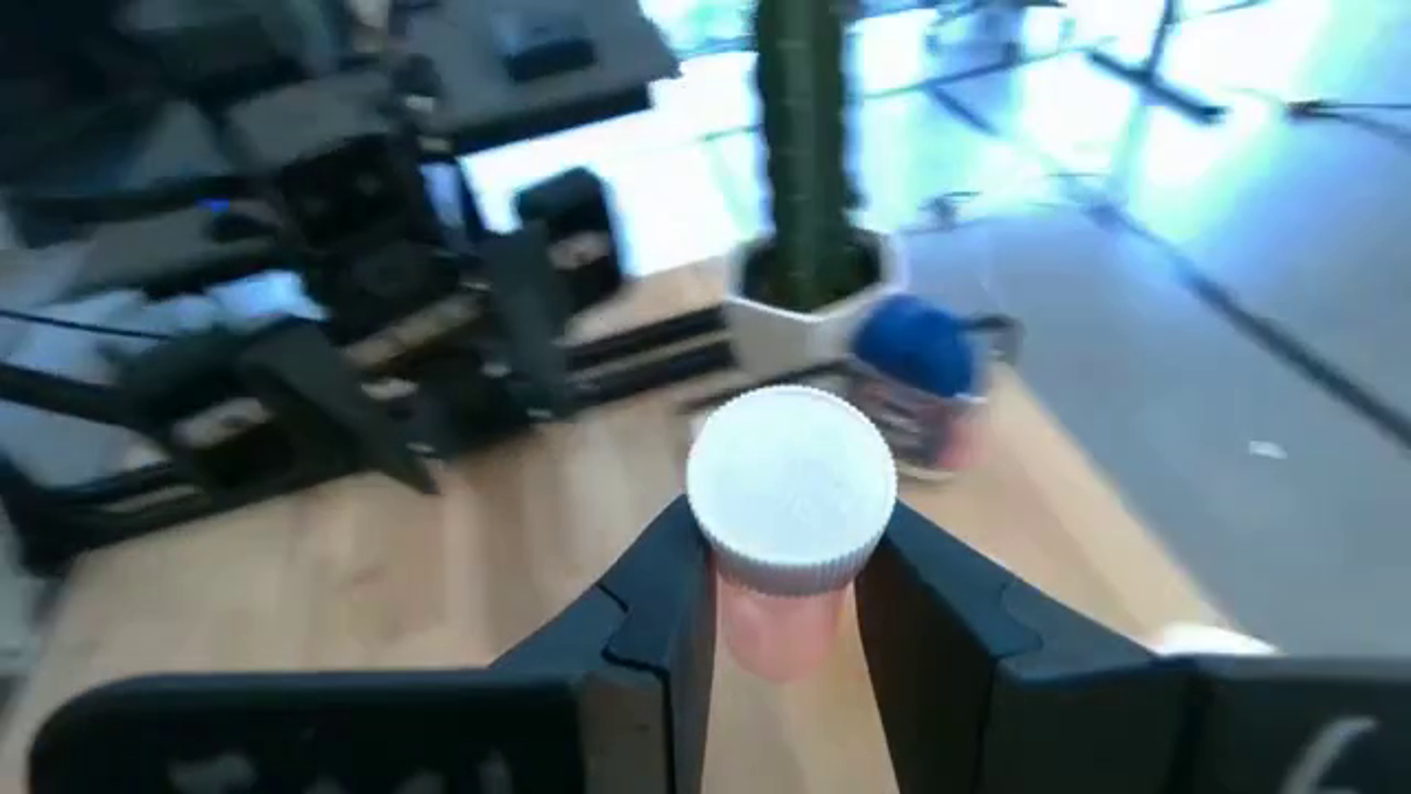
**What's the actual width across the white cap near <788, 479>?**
Close to 2.6 centimetres.

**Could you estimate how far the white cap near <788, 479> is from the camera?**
Its depth is about 9.1 centimetres.

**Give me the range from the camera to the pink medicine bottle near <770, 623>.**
Looks like 11.1 centimetres.

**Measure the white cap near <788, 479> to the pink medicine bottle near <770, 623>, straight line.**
Around 3.2 centimetres, point to point.

